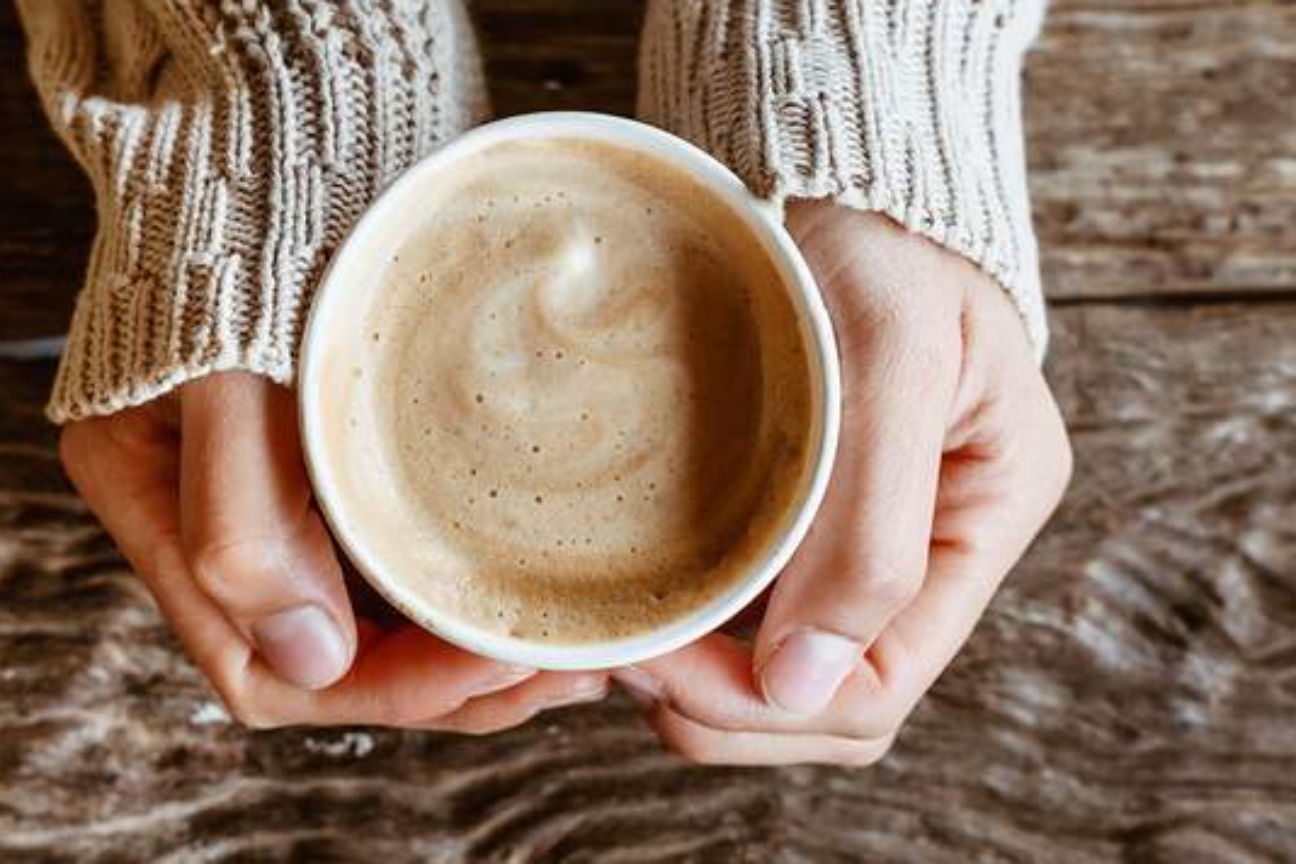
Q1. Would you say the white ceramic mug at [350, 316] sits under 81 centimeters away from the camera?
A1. yes

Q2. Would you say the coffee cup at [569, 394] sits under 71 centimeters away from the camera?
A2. yes

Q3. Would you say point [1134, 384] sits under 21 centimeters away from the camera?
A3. no

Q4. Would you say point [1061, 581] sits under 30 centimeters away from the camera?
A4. no

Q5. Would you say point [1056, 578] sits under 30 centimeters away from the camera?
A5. no

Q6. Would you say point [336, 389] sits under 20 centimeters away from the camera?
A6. no

